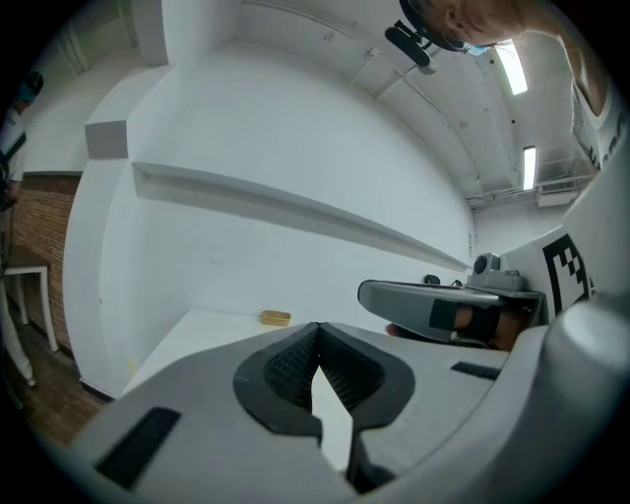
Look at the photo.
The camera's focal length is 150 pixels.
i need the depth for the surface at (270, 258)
0.882m
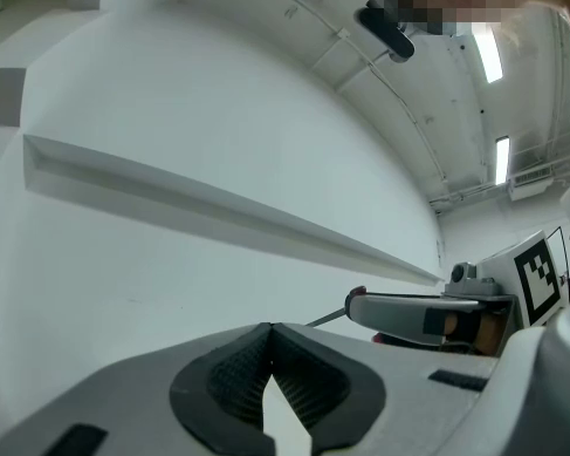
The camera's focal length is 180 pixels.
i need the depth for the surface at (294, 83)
1.163m
